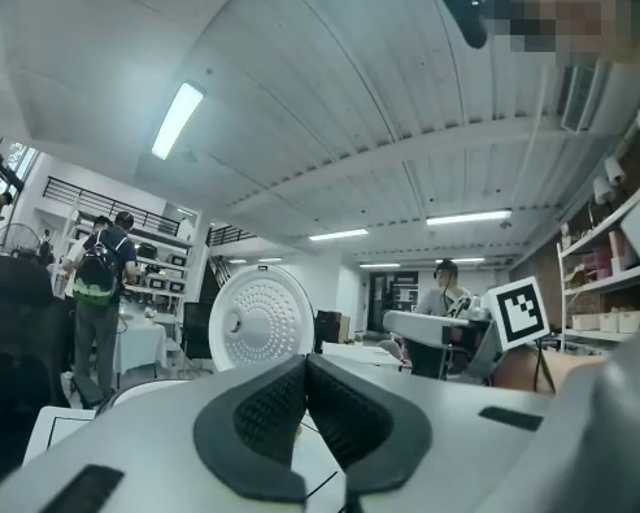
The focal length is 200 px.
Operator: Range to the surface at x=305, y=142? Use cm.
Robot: Roughly 195 cm.
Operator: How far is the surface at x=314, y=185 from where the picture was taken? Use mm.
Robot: Roughly 2462 mm.
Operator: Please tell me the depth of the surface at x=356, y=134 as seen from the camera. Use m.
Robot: Roughly 1.81 m.
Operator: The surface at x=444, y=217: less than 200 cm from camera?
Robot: No.
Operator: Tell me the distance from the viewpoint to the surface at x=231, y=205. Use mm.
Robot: Roughly 3445 mm.
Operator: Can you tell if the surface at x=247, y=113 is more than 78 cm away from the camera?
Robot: Yes.
